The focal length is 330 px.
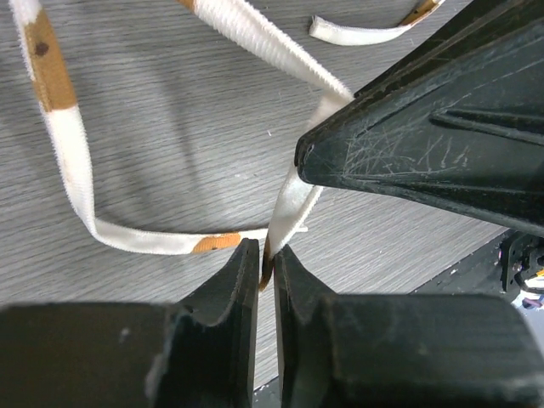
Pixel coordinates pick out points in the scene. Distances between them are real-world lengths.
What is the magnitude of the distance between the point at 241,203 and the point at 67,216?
0.090 metres

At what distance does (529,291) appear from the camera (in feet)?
1.408

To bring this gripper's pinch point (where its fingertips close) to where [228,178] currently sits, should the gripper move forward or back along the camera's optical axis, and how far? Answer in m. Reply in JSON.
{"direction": "forward", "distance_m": 0.043}

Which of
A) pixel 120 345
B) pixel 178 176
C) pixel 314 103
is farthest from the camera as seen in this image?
pixel 314 103

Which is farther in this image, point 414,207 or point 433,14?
point 414,207

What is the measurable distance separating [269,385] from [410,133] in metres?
0.223

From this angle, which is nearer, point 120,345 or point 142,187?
point 120,345

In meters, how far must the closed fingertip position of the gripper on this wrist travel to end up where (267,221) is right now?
0.064

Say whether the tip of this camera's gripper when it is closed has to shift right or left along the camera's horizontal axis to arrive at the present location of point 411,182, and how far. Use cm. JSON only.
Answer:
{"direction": "right", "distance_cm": 4.2}

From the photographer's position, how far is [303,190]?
0.103 metres

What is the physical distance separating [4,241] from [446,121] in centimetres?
17.6

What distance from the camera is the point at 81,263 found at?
0.162 m

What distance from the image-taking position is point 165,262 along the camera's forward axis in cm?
18.4

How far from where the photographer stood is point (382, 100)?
7.9 cm

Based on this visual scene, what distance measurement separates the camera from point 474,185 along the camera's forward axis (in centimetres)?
9.3

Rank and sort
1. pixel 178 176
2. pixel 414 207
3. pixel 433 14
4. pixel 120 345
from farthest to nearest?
pixel 414 207, pixel 433 14, pixel 178 176, pixel 120 345

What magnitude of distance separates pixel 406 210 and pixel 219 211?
0.553 ft

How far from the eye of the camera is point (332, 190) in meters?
0.235

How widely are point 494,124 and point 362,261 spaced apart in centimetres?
19.9

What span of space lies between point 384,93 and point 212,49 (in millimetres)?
122

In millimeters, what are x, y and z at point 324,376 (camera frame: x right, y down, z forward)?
(6, 20, 38)

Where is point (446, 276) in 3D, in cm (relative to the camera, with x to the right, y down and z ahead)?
(17.6, 7.2, 33.5)

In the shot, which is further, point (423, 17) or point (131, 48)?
point (423, 17)

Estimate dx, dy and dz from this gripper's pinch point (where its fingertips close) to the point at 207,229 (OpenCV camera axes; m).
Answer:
(-0.034, -0.004, 0.044)

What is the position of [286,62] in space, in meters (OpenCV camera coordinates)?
(0.004, -0.038, 0.088)

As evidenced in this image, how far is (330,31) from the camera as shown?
0.199 metres

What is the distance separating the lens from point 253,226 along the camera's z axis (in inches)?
8.20
